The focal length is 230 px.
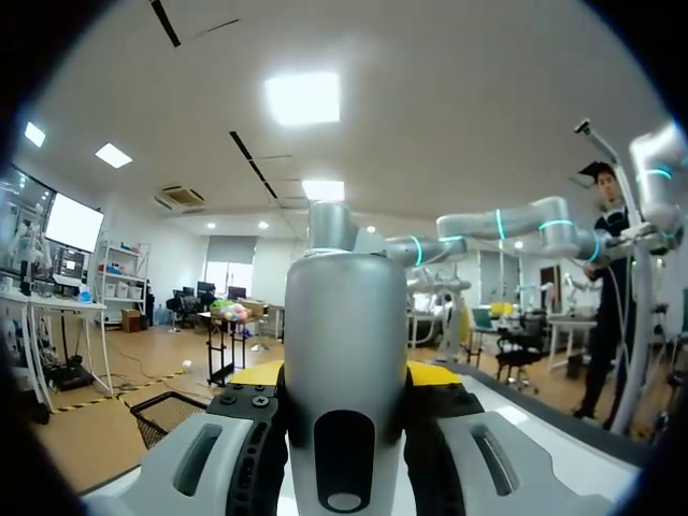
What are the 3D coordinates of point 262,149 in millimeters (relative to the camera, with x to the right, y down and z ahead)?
(-1027, -1381, 2308)

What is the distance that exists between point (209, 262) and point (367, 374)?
19.792ft

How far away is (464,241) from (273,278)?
477.1 cm

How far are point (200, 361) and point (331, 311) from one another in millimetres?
3272

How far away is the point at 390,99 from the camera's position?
5.176ft

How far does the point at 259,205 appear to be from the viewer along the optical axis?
3968 mm

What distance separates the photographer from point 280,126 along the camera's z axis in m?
1.930

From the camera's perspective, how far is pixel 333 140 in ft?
7.236

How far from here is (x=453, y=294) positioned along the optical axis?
2.052 meters

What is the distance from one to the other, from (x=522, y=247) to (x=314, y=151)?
519.7 cm

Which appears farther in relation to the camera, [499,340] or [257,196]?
[257,196]

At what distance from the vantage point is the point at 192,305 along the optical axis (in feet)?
14.076

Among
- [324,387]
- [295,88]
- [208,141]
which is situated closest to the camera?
[324,387]

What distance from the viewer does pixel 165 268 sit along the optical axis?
3.999 metres

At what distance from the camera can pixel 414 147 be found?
224.8 centimetres

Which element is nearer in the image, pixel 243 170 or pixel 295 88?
pixel 295 88

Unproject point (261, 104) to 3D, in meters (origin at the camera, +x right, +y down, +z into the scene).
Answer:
(-0.808, -1.489, 1.593)

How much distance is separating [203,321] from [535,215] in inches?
223.94

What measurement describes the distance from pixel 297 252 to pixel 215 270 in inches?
84.72

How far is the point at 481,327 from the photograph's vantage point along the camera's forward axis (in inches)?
83.15

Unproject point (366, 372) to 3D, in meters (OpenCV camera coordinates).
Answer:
(0.006, 0.036, 0.071)

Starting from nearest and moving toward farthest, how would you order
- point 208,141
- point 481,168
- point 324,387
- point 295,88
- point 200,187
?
1. point 324,387
2. point 295,88
3. point 208,141
4. point 481,168
5. point 200,187

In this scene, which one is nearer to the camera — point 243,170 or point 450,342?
point 450,342
